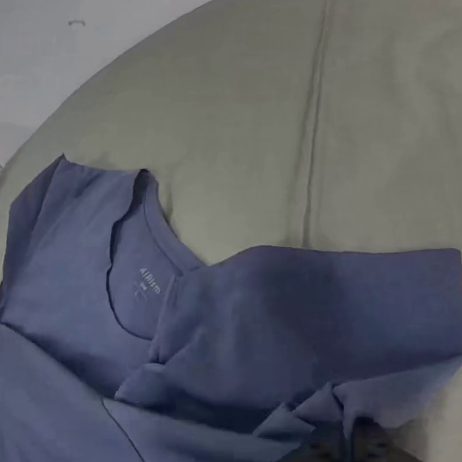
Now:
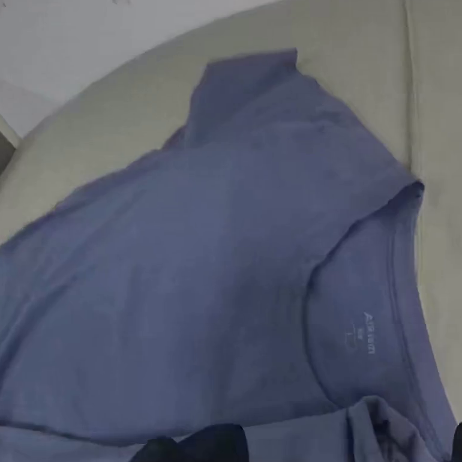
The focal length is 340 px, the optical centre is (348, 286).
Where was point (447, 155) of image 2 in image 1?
[350, 80]
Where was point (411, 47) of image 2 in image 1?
[329, 3]
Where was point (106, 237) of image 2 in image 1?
[69, 221]
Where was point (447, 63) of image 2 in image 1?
[362, 9]
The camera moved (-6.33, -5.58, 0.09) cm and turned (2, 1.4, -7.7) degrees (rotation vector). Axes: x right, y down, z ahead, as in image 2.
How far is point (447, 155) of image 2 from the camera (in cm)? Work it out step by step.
In image 1: (350, 80)
Lens distortion: too large to triangulate
Depth ≈ 25.9 cm
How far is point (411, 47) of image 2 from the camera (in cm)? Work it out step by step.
In image 1: (329, 3)
Lens distortion: too large to triangulate
Depth ≈ 35.9 cm
